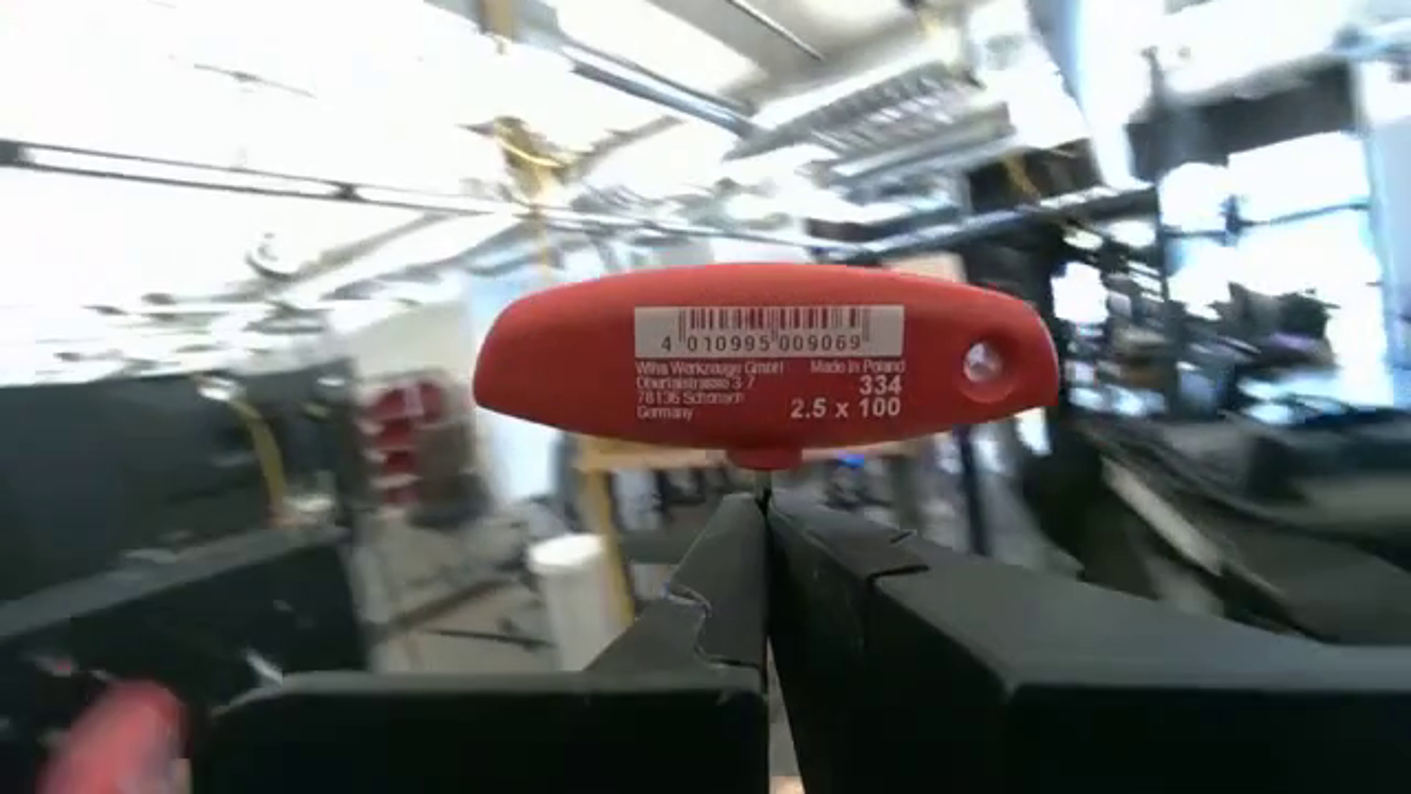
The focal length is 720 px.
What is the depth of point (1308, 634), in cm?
30.2
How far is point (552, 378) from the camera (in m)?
0.102
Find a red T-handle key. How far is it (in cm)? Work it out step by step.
Position in the image: (768, 362)
Opposite edges: (477, 366), (1059, 366)
Size in pixels = 1059 - 477 = 582 px
Actual size: about 8.3 cm
Depth = focal length * actual size / size in pixels = 720 * 8.3 / 582 = 10.3 cm
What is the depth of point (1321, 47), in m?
3.541
